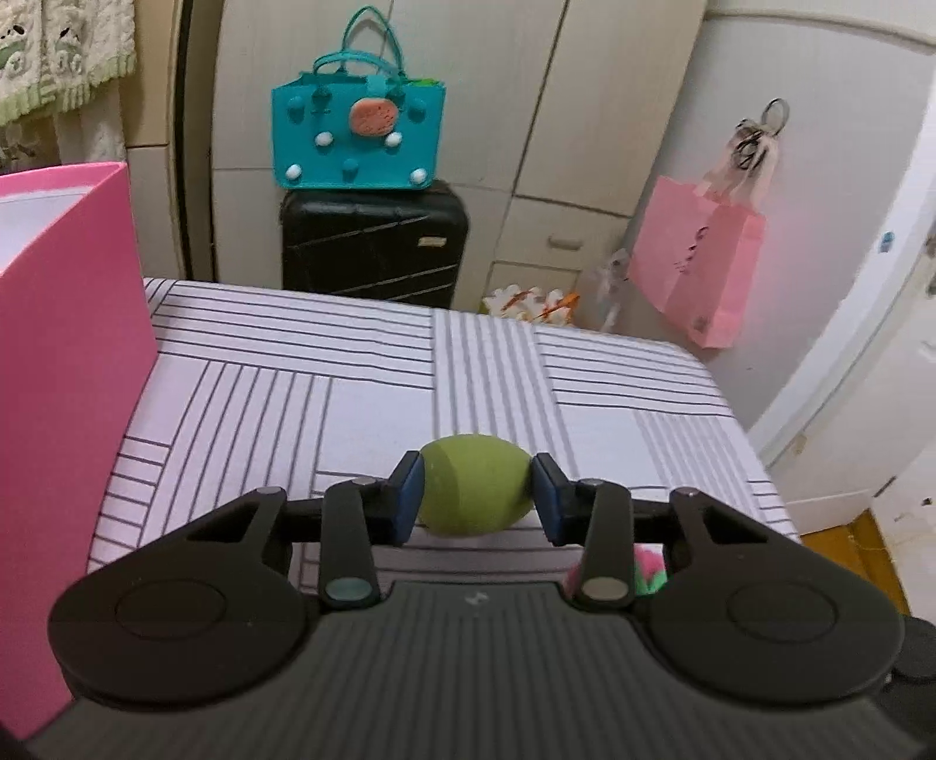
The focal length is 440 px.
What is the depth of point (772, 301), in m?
0.624
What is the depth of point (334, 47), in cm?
67.2
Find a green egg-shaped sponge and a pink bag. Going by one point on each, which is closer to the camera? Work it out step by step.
Green egg-shaped sponge: pixel (475, 476), depth ≈ 14.3 cm
Pink bag: pixel (700, 238), depth ≈ 73.5 cm
Comparison: 14.3 < 73.5
Closer: green egg-shaped sponge
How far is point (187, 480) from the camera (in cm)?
15.5
